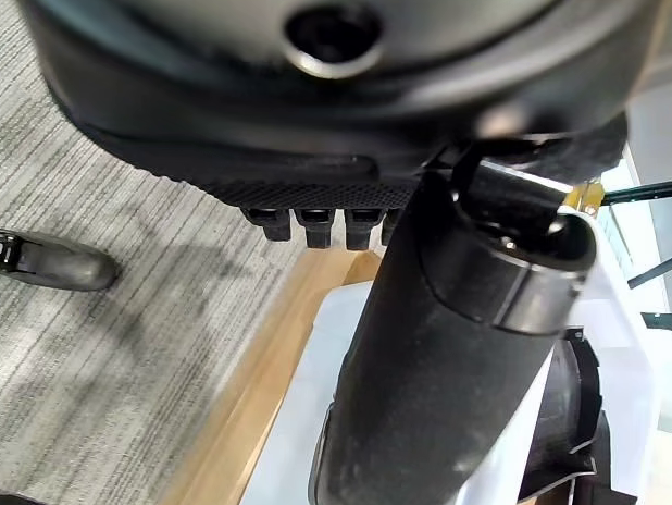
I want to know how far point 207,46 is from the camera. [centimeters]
4.4 centimeters.

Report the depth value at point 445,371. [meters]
0.059 meters.

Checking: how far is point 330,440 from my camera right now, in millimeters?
81 millimeters.

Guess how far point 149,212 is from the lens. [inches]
19.7 inches.

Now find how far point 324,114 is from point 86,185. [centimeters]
54.5 centimeters.

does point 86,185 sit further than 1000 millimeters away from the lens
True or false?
False.

